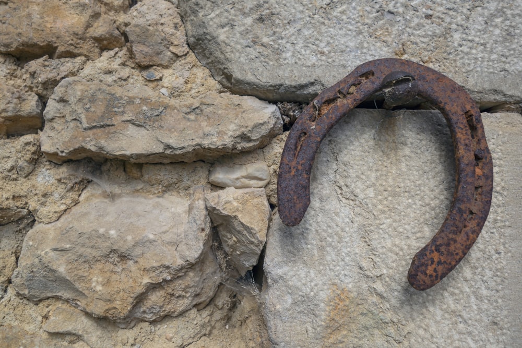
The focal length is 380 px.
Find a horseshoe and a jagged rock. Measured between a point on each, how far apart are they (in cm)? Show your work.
Horseshoe: at (398, 94), depth ≈ 22.7 cm
Jagged rock: at (151, 123), depth ≈ 24.7 cm
Gap across the image ≈ 15.3 cm
Depth gap = 24.7 - 22.7 = 2.0 cm
Straight-line distance = √(gap across the image² + depth gap²) = √(15.3² + 2.0²) = 15.4 cm
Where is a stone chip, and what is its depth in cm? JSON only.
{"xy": [240, 223], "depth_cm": 24.8}
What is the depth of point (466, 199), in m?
0.229
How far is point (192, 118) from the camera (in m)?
0.250
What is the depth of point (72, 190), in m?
0.259
